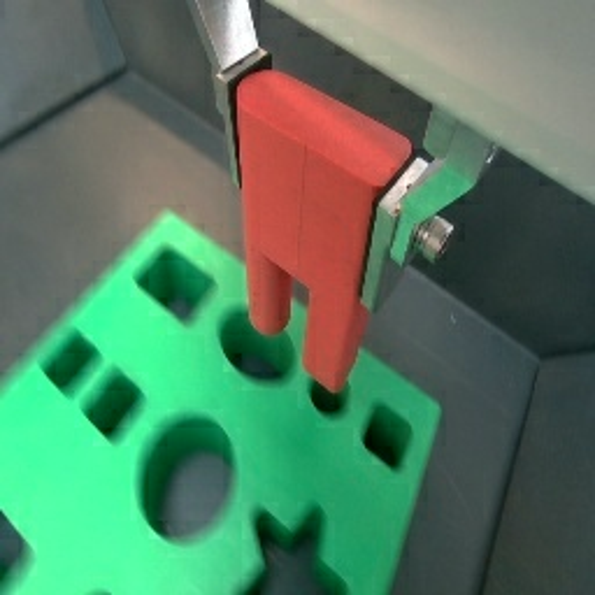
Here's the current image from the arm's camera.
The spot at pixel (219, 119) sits 16.5 in from the camera.
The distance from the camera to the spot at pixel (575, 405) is 10.1 in.
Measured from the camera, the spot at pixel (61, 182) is 14.7 in away.
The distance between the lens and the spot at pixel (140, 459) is 8.0 in.
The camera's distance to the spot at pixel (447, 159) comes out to 3.6 in.
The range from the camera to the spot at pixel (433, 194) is 3.8 in.
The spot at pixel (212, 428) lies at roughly 8.9 in from the camera.
